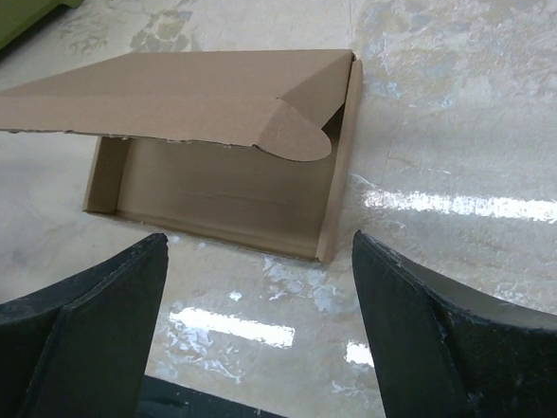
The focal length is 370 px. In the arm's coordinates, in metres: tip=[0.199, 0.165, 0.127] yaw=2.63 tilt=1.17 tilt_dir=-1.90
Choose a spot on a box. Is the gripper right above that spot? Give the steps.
Box: pixel (225, 145)
Going straight down, the gripper lands at: (319, 258)
Offset right in the image ≈ 0.006 m (as if seen from straight overhead; perspective puts the point's pixel left of the landing spot)
Offset up in the image ≈ 0.025 m
Image right, in the arm's axes = (cos(yaw), sin(yaw)) = (cos(2.63), sin(2.63)) = (-0.872, 0.490)
Image up, in the arm's axes = (-sin(yaw), cos(yaw)) = (-0.490, -0.872)
Move = offset right × image right + offset up × image up = 0.006 × (-0.872, 0.490) + 0.025 × (-0.490, -0.872) = (-0.017, -0.019) m
Target = tip + move = (0.199, 0.165) + (-0.017, -0.019) = (0.182, 0.146) m
Distance to move = √((-0.017)² + (-0.019)²) = 0.025 m
Lined up (within 0.02 m)? 0.025 ≥ 0.02, so no
